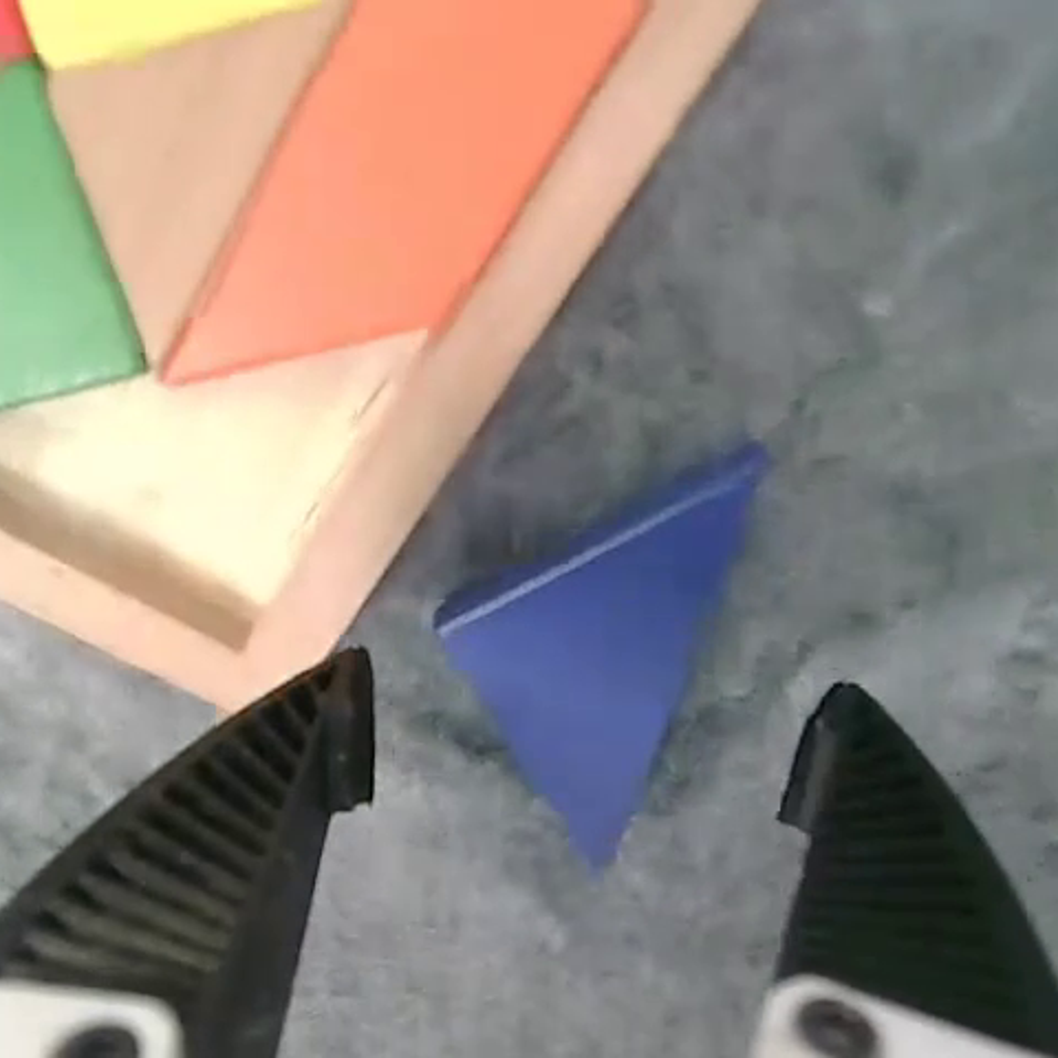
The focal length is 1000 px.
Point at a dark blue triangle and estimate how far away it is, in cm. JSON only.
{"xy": [605, 629], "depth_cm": 14.0}
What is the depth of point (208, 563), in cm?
13.9
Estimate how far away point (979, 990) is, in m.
0.077
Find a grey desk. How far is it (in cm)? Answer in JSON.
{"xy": [957, 331], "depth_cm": 13.1}
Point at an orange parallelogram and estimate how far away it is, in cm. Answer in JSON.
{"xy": [386, 179], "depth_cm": 11.5}
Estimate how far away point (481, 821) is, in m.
0.161
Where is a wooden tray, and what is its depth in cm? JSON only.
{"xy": [560, 221], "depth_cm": 11.5}
